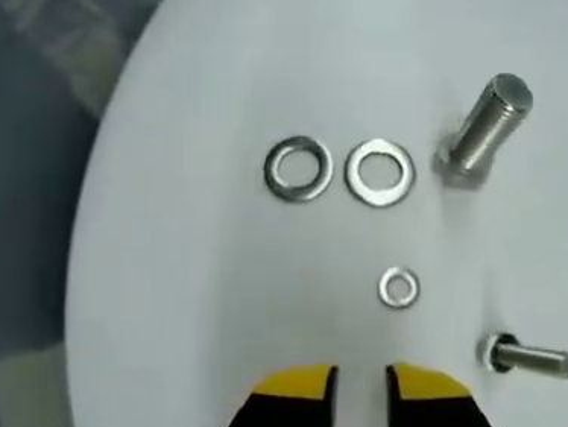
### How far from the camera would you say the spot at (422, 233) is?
About 14.1 centimeters.

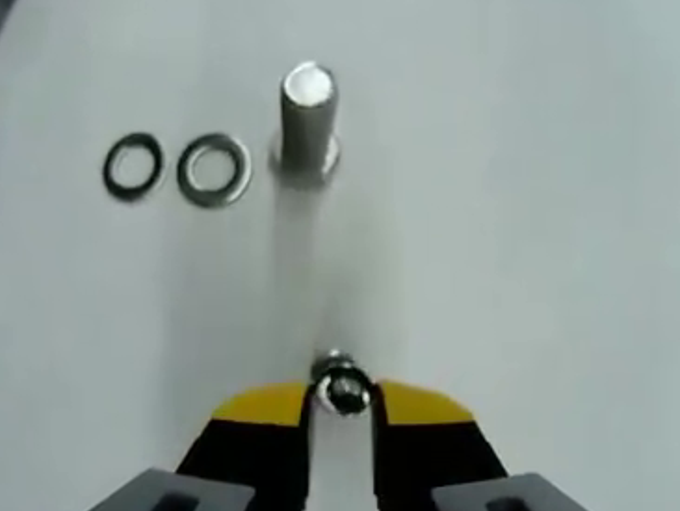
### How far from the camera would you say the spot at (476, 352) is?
About 17.5 centimeters.

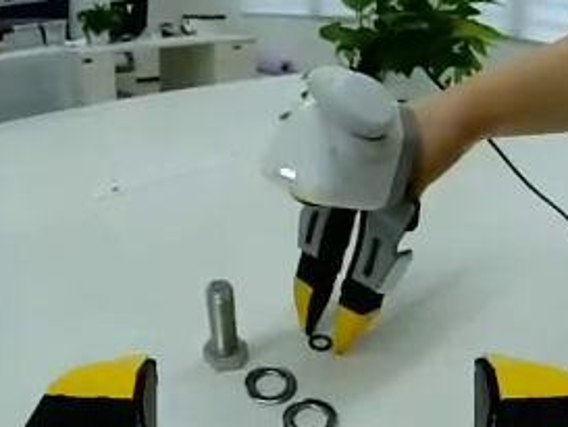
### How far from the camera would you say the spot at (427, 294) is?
About 39.4 centimeters.

